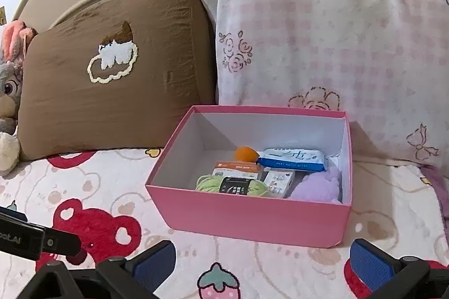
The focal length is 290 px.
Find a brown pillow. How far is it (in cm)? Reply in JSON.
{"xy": [116, 75], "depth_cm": 50.2}
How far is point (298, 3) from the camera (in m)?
0.390
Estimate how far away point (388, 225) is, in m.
0.417
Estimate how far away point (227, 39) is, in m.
0.457
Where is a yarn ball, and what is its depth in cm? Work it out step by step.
Position in the image: (244, 154)
Endpoints: (235, 152), (259, 155)
Apparent span = sqrt((259 - 235)^2 + (155 - 152)^2) = 24 px
Physical span ≈ 4.4 cm
Depth = focal length * physical span / apparent span = 290 * 4.4 / 24 = 53.2 cm
